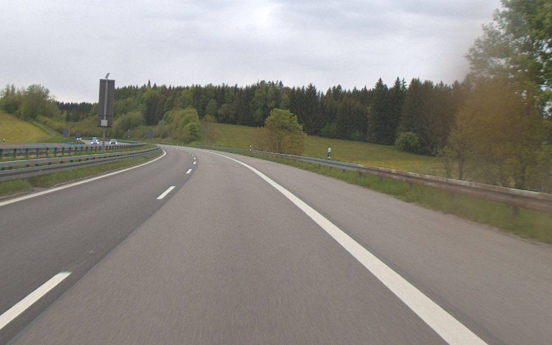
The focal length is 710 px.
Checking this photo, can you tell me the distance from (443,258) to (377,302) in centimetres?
307

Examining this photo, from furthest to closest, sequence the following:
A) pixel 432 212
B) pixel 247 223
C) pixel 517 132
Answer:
pixel 517 132 → pixel 432 212 → pixel 247 223

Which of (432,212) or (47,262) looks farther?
(432,212)

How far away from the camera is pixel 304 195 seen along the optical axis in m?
21.5

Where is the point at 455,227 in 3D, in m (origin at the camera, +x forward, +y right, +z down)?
(13.43, 3.36, 0.99)

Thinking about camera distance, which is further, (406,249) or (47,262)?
(406,249)

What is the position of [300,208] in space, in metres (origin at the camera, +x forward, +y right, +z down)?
(17.15, 0.58, 0.82)

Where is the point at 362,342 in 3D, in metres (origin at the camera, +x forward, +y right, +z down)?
(5.56, 0.67, 1.26)

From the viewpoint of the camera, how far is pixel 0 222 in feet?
45.9

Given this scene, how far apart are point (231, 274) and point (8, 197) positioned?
1324 cm

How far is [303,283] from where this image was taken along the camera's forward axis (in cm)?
785

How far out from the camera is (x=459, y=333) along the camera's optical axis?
19.1ft

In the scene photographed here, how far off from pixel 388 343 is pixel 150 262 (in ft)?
14.6

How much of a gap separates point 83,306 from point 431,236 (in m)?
6.96

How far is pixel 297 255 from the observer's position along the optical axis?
9.88 m

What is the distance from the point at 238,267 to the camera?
8.87 m

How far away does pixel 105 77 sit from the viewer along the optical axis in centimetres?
4910

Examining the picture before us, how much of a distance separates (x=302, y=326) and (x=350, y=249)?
4.50 metres

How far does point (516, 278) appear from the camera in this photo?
8254 mm

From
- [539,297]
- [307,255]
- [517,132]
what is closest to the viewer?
[539,297]

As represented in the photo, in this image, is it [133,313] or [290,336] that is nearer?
[290,336]

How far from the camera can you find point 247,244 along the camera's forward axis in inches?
426

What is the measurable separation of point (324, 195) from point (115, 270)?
13.2m
